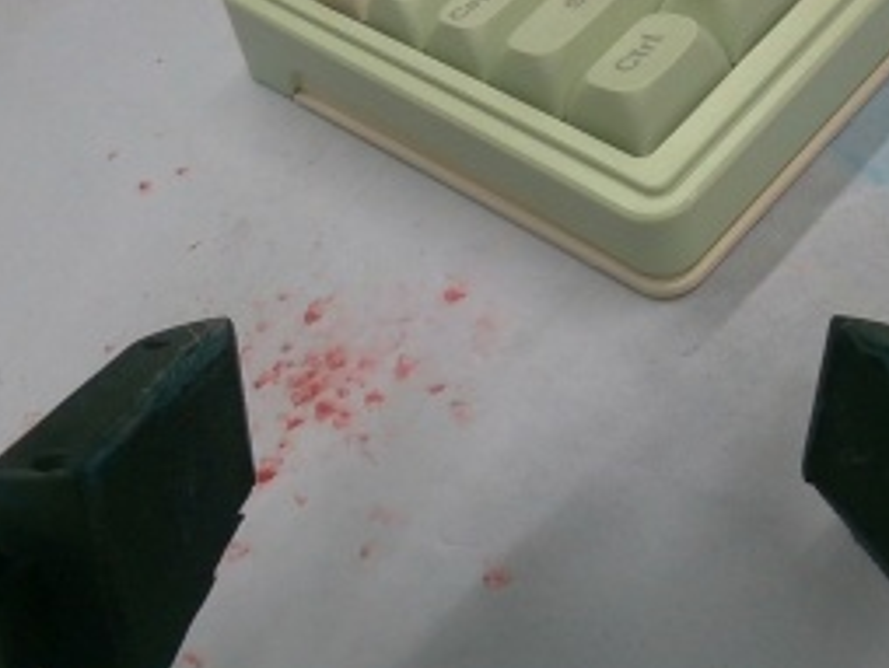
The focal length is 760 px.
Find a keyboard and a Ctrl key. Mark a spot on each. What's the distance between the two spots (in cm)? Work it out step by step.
Keyboard: pixel (628, 113), depth ≈ 11.9 cm
Ctrl key: pixel (663, 68), depth ≈ 11.8 cm
Gap in the image plane ≈ 0.8 cm
Depth gap = 11.9 - 11.8 = 0.1 cm
Total distance = √(gap in the image plane² + depth gap²) = √(0.8² + 0.1²) = 0.8 cm
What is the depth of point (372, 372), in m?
0.148
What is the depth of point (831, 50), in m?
0.121
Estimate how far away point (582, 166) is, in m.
0.125
